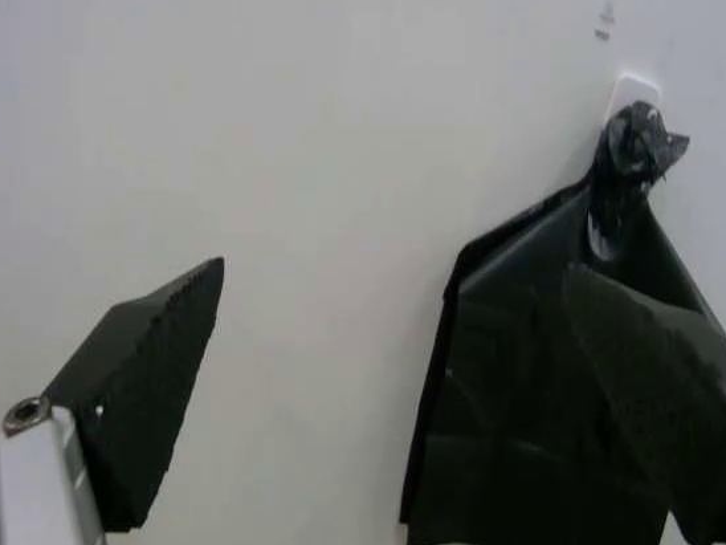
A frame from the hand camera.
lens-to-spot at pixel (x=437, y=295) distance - 19.4 in.
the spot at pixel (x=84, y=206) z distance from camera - 18.1 in.
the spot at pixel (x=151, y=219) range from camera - 18.3 in.
